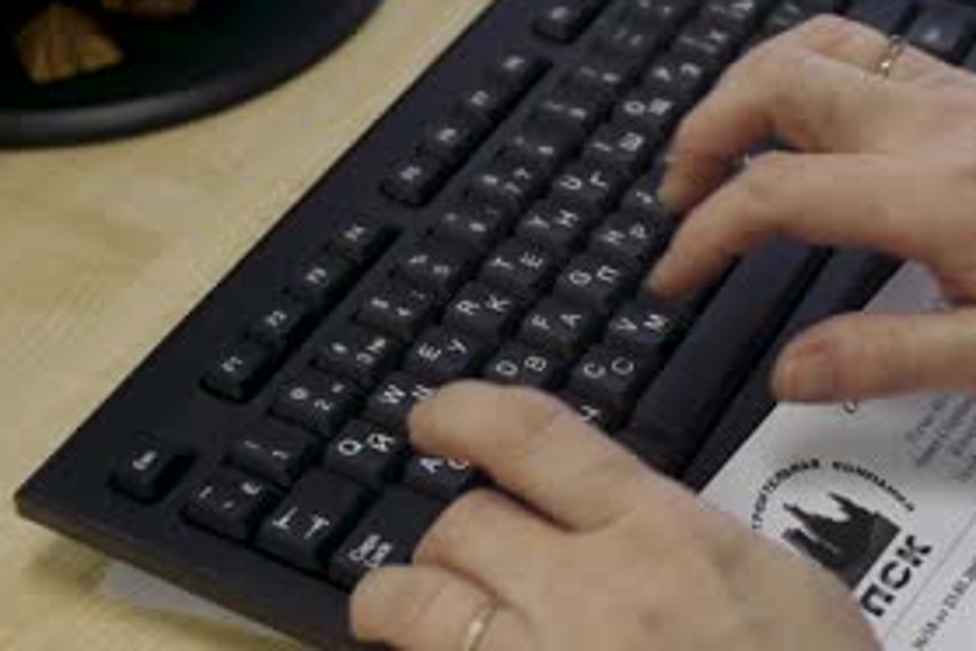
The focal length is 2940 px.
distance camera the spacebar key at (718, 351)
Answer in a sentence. The z-distance from the camera to the spacebar key at (718, 351) is 87 centimetres.
